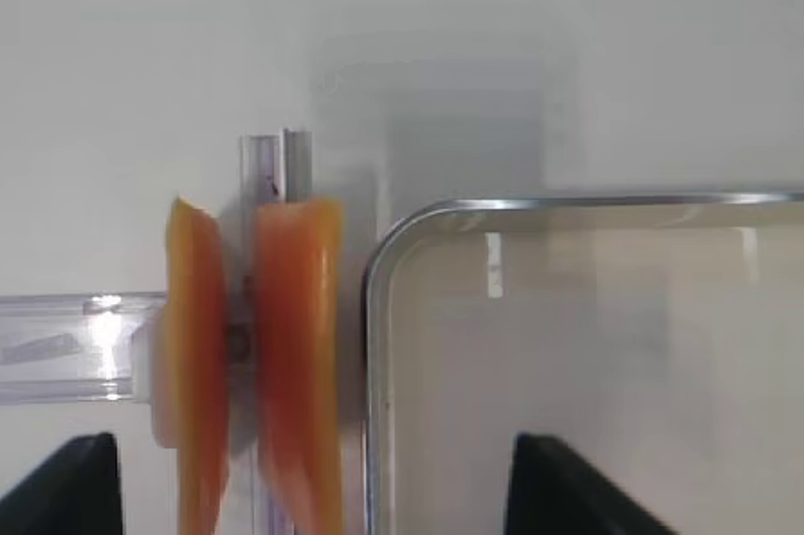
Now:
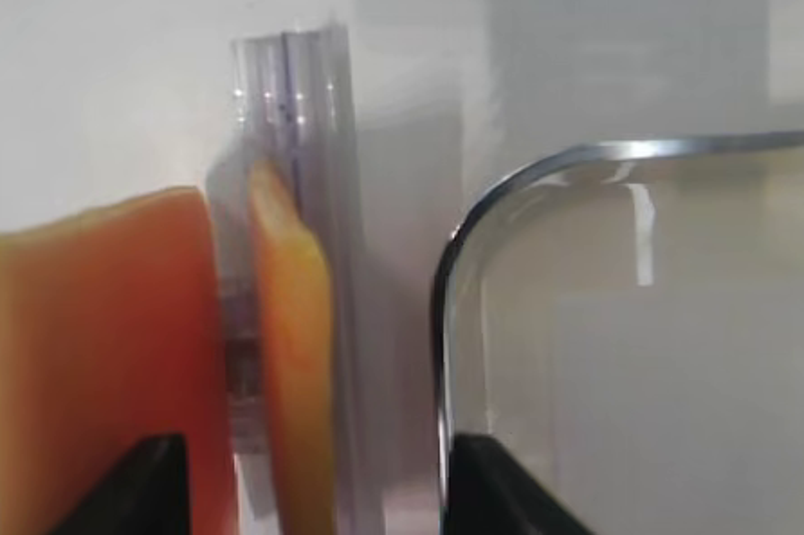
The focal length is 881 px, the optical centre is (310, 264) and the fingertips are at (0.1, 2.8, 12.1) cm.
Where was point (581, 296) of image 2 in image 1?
[451, 303]
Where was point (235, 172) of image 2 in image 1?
[235, 219]
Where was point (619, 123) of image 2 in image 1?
[471, 195]
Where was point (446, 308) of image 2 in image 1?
[368, 300]
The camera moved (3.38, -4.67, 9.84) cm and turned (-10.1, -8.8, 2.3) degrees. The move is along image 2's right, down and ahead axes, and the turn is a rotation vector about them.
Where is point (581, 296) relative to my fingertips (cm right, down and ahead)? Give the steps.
In image 1: (451, 303)
Lens distortion: small
With the camera's turn undone = (451, 303) rotated by (10.1, 8.8, -2.3) degrees = (595, 136)
Parallax in y = 136 − 296 = -160 px
Pixels from centre = 136 − 264 = -128 px
Depth = (focal length × move down − pixels from centre × move ahead) / parallax = (881 × (-4.67) − (-128) × 9.84) / (-160) = (-4114.27 − (-1259.52)) / (-160) = -2854.75 / (-160) = 17.8 cm
Right of the camera = (x − centre x) × depth / focal length = (581 − 310) × 17.8 / 881 = 5.5 cm
Down from the camera = (y − centre y) × depth / focal length = (296 − 264) × 17.8 / 881 = 0.6 cm
Offset = (right, down, depth) − fingertips = (5.5, 0.6, 17.8) − (0.1, 2.8, 12.1) = (5.4, -2.2, 5.7) cm
Would the fingertips close on that exact spot? no
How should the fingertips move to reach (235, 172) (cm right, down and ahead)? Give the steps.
In image 1: (235, 219)
Lens distortion: small
With the camera's turn undone = (235, 219) rotated by (10.1, 8.8, -2.3) degrees = (366, 61)
Parallax in x = 366 − 235 = 131 px
Pixels from centre = 366 − 310 = 56 px
Depth = (focal length × move right − pixels from centre × move ahead) / parallax = (881 × 3.38 − 56 × 9.84) / 131 = (2977.78 − 551.04) / 131 = 2426.74 / 131 = 18.5 cm
Right of the camera = (x − centre x) × depth / focal length = (235 − 310) × 18.5 / 881 = -1.6 cm
Down from the camera = (y − centre y) × depth / focal length = (172 − 264) × 18.5 / 881 = -1.9 cm
Offset = (right, down, depth) − fingertips = (-1.6, -1.9, 18.5) − (0.1, 2.8, 12.1) = (-1.7, -4.7, 6.4) cm
Would the fingertips close on that exact spot? no
